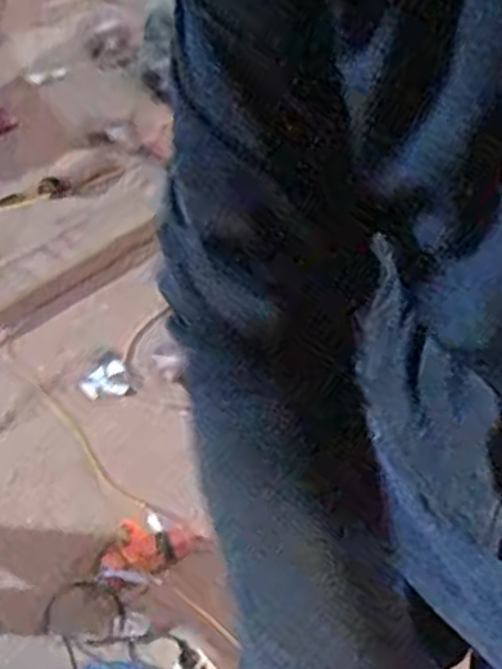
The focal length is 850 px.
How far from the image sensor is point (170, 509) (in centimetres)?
150.0

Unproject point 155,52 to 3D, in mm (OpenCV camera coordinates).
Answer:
(-307, -865, 2726)

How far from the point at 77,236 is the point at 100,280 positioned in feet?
0.617

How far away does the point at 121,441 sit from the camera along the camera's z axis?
1.645 m

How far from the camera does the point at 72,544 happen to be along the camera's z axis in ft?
4.784

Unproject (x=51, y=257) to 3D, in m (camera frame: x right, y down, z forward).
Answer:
(-0.513, -0.192, 2.159)

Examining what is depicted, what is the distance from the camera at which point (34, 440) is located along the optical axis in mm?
1672

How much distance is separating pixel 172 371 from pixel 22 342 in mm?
392

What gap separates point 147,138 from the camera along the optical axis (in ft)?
8.101

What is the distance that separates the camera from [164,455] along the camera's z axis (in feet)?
5.278

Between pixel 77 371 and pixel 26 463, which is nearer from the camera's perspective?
pixel 26 463

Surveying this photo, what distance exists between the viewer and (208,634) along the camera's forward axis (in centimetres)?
123.0

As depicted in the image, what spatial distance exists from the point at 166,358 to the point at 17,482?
0.438m

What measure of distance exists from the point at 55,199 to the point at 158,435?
3.265 feet

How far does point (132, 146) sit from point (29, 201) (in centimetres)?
33.3

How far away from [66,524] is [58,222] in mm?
1010

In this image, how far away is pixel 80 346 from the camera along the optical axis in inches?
76.26

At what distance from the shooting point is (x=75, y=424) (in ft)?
5.558

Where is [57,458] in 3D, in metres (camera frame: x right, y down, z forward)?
(-0.381, 0.243, 1.625)
